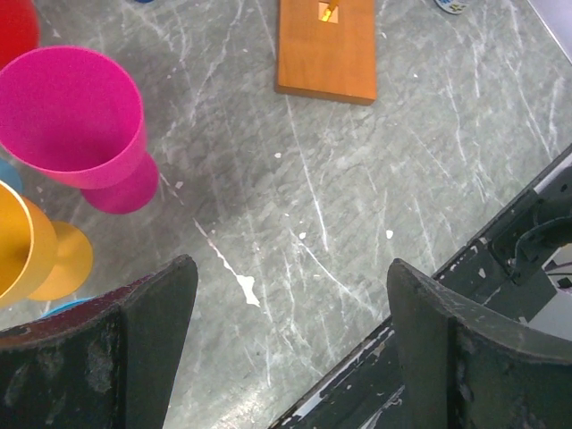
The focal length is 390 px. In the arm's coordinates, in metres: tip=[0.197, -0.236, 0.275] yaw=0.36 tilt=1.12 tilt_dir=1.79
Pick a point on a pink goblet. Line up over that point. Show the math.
Pink goblet: at (63, 103)
Going straight down, the gripper lands at: (227, 286)
Offset right in the picture ≈ -0.134 m
Offset up in the picture ≈ 0.121 m
Picture right, in the arm's axes = (cos(yaw), sin(yaw)) = (cos(0.36), sin(0.36)) = (0.936, 0.352)
Picture up, in the arm's axes = (-sin(yaw), cos(yaw)) = (-0.352, 0.936)
Move = offset right × picture right + offset up × picture up = -0.134 × (0.936, 0.352) + 0.121 × (-0.352, 0.936) = (-0.168, 0.066) m
Goal = tip + move = (0.197, -0.236) + (-0.168, 0.066) = (0.029, -0.170) m
Distance to move = √((-0.168)² + 0.066²) = 0.180 m
Lined up before moving (within 0.02 m)? 0.180 ≥ 0.02, so no
